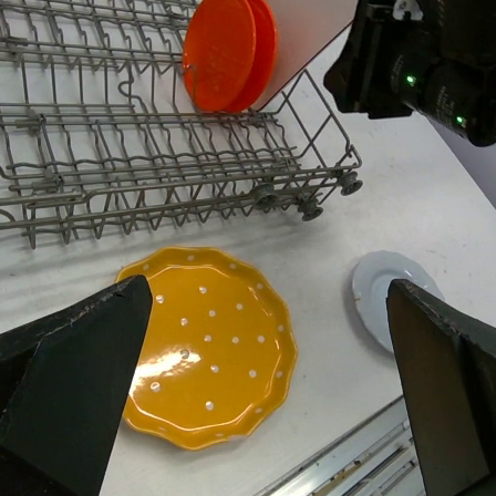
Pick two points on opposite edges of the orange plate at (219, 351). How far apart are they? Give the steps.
Actual size: about 19.0 cm
Edges: (204, 248), (212, 444)
Apparent size = sqrt((212 - 204)^2 + (444 - 248)^2) = 196 px
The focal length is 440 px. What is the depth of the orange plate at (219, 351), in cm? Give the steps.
Distance from the camera = focal length * actual size / apparent size = 440 * 19.0 / 196 = 42.7 cm
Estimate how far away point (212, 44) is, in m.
0.559
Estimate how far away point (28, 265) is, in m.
0.396
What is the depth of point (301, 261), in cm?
53.9
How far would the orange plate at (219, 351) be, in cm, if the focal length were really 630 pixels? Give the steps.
Distance from the camera = focal length * actual size / apparent size = 630 * 19.0 / 196 = 61.1 cm
